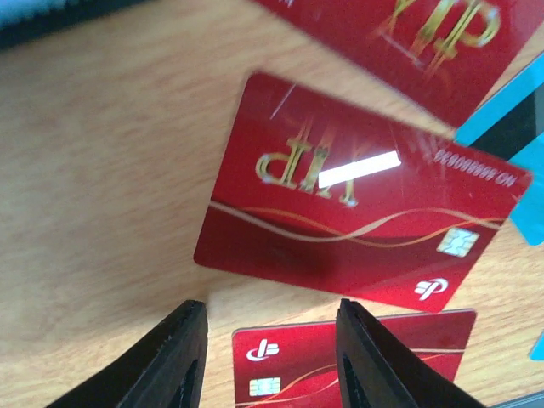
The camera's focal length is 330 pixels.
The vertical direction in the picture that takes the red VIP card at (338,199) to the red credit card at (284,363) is down.
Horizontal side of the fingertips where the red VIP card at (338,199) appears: right
